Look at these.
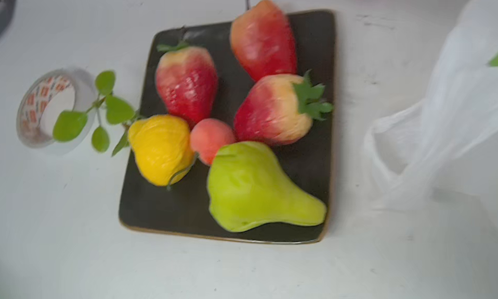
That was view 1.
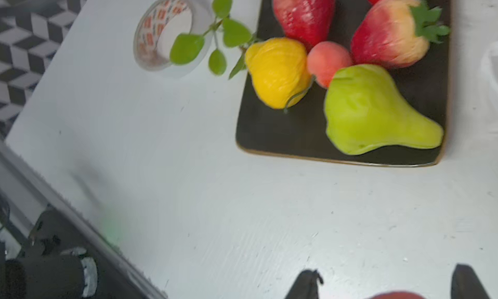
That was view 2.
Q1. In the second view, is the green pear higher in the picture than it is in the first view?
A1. yes

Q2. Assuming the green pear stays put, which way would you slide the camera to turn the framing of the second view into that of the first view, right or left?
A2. right

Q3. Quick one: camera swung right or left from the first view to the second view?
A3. left

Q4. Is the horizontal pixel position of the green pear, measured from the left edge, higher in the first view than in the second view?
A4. no

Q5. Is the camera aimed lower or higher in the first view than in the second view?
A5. higher

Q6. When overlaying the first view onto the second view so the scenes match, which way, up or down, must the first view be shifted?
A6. up

